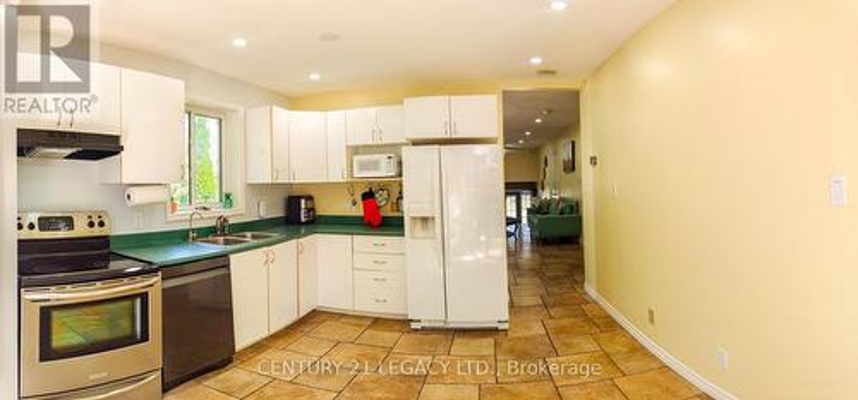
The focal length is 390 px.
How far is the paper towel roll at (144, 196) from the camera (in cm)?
275.6
